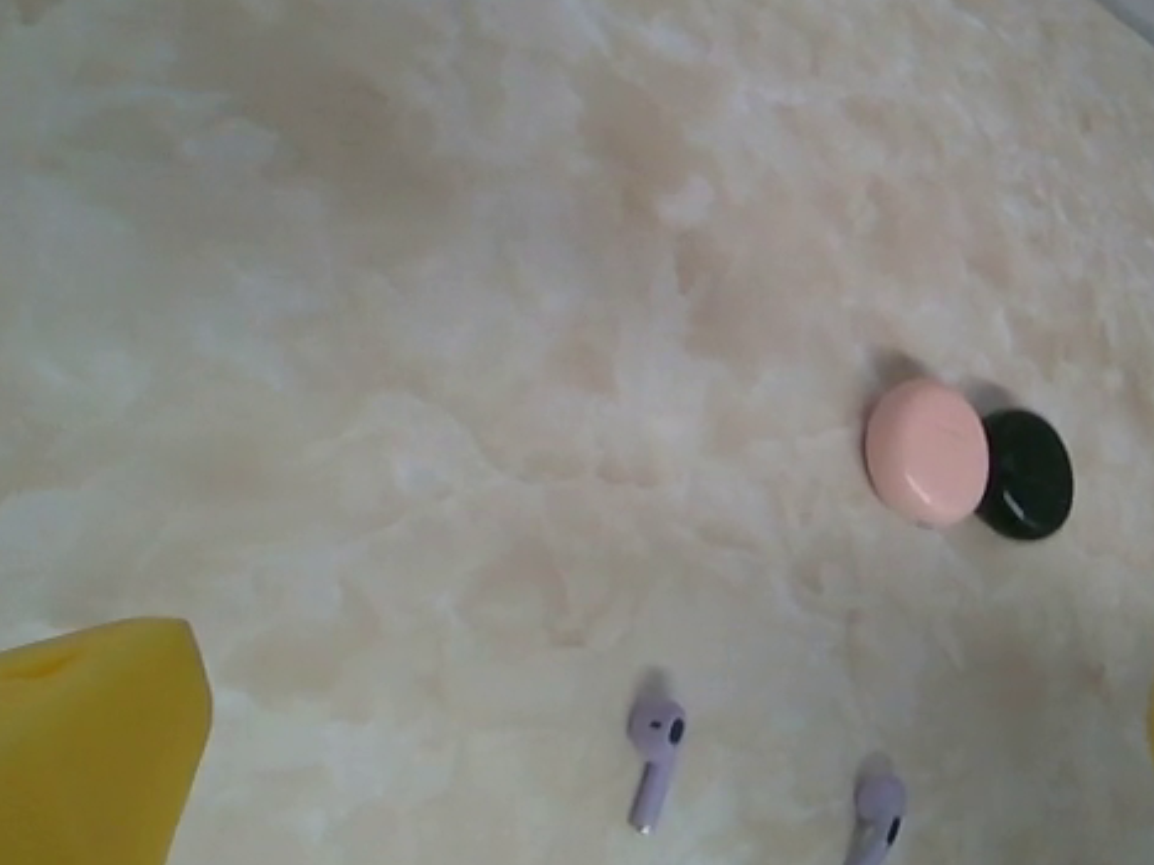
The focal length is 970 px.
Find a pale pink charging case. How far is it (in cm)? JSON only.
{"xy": [925, 447], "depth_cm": 31.7}
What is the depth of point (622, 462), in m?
0.270
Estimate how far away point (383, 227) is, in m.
0.244
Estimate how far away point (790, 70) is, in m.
0.351
